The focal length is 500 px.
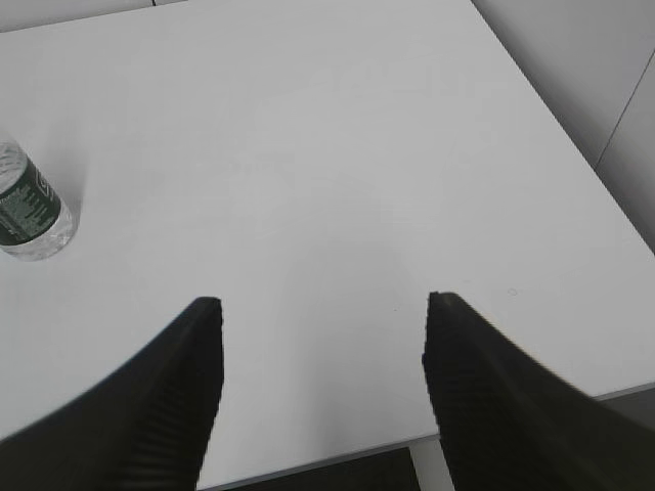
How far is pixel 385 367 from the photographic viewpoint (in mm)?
338

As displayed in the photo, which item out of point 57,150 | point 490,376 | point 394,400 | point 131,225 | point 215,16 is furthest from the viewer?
point 215,16

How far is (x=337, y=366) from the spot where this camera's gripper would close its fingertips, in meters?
0.230

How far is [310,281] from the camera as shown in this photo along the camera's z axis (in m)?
0.379

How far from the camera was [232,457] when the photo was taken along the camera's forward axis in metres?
0.308

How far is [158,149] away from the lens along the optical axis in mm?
468

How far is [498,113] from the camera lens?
1.582ft

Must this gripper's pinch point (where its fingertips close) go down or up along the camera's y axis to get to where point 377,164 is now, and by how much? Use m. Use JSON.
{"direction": "up", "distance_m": 0.082}

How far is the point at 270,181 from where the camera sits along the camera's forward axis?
1.448ft

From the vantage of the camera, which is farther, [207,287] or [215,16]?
[215,16]

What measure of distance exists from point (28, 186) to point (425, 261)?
0.951 ft

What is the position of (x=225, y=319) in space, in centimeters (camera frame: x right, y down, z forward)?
(-7.5, 6.7, 36.3)

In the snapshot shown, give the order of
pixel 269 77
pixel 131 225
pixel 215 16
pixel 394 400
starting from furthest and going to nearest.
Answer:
pixel 215 16 > pixel 269 77 > pixel 131 225 > pixel 394 400

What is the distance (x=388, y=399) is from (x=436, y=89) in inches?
12.41

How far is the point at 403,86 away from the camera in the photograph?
510 mm

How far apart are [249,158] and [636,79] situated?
0.332 meters

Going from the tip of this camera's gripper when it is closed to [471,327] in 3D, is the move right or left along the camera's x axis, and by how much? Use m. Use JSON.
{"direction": "right", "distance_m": 0.029}

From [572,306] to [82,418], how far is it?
1.173 feet

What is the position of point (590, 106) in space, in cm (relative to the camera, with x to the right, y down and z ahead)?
(24.2, -11.2, 47.0)

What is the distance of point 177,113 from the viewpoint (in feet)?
1.635

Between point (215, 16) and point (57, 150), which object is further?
point (215, 16)

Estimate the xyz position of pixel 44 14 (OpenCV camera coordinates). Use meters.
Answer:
(-0.347, -0.259, 0.616)

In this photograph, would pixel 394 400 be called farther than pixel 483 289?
No

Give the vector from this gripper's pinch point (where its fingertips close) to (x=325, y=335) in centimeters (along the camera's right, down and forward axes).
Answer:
(-0.1, 5.1, 23.3)

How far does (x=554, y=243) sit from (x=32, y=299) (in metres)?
0.399

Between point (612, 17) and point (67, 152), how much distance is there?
0.496m

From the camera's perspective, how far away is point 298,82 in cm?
52.0
